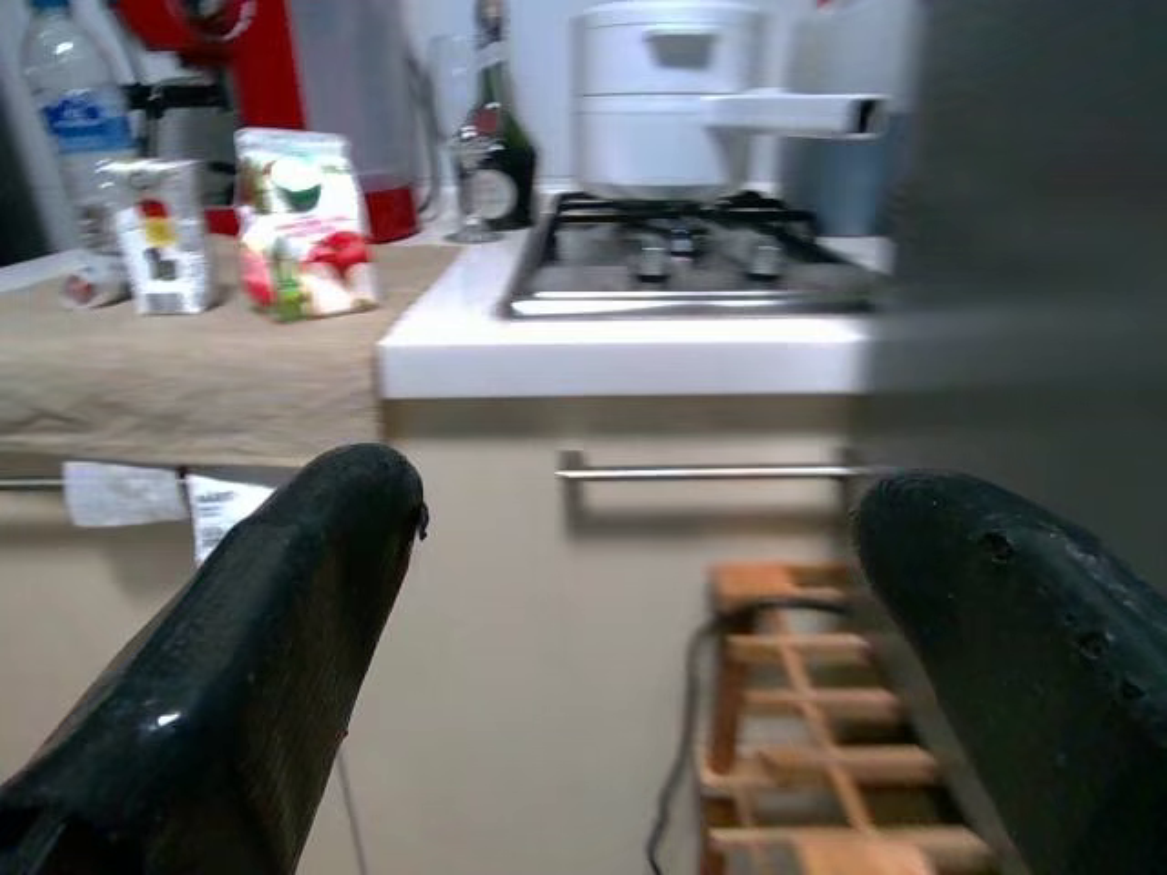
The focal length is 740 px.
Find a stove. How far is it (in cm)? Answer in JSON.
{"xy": [743, 256], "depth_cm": 54.5}
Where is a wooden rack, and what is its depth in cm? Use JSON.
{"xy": [845, 797], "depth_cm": 34.1}
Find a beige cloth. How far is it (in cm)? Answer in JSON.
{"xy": [221, 387], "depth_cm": 43.2}
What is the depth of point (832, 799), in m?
0.360
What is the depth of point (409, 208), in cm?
78.4
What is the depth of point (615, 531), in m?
0.493
